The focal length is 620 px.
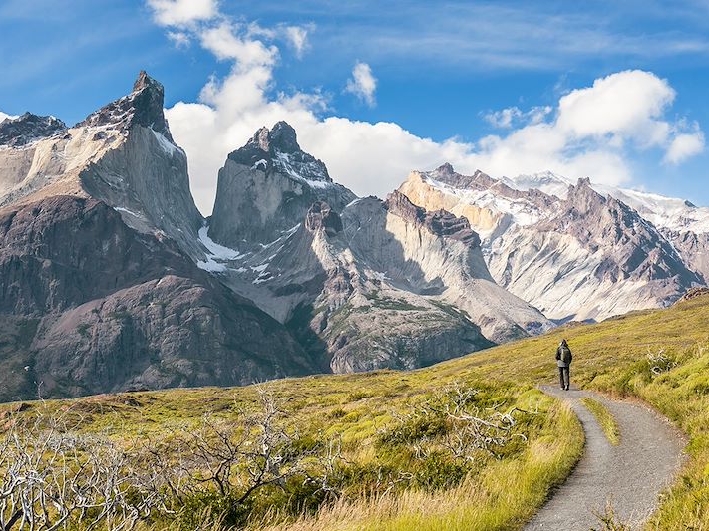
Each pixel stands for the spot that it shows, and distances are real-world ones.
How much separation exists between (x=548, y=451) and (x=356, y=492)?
19.3ft

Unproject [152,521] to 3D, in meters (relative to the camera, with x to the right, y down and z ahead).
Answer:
(-4.61, 5.85, 14.23)

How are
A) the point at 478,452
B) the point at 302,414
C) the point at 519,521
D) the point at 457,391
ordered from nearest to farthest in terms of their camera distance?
the point at 519,521, the point at 478,452, the point at 457,391, the point at 302,414

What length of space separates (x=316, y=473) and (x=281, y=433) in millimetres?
2108

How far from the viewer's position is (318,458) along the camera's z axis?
17889 millimetres

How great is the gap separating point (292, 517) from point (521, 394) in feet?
65.3

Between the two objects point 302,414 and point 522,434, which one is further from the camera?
point 302,414

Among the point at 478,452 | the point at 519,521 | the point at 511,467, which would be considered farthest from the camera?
the point at 478,452

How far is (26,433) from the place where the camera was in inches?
402

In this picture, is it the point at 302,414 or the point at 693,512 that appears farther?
the point at 302,414

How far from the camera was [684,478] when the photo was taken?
43.7 feet

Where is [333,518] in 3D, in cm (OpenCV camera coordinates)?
(-43, 520, 1275)

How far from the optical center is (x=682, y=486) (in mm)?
12727

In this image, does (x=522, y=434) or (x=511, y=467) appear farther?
(x=522, y=434)

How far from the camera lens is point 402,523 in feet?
38.5

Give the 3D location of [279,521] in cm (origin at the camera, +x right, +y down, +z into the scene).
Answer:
(-167, 575, 1395)

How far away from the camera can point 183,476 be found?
22318mm

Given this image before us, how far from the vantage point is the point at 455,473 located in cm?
1688

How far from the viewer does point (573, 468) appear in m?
17.2

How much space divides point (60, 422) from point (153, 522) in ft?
11.2

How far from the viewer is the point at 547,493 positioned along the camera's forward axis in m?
14.8

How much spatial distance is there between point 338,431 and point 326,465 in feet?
52.4

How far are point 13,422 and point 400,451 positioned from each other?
15096mm
